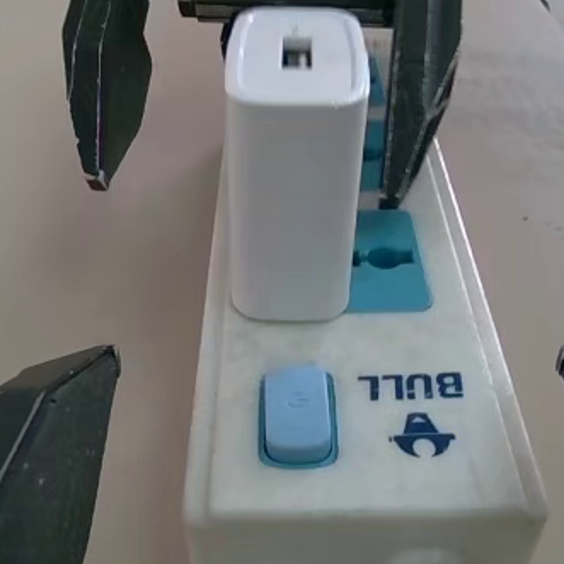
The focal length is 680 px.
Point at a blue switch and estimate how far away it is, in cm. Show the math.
Pixel: (295, 416)
Edge pixels: (259, 416), (336, 416)
Apparent size = 336 - 259 = 77 px
Real size ~ 1.3 cm
Distance = focal length * real size / apparent size = 680 * 1.3 / 77 = 11.5 cm
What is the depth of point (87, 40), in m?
0.157
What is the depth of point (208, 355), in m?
0.125
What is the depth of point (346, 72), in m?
0.107
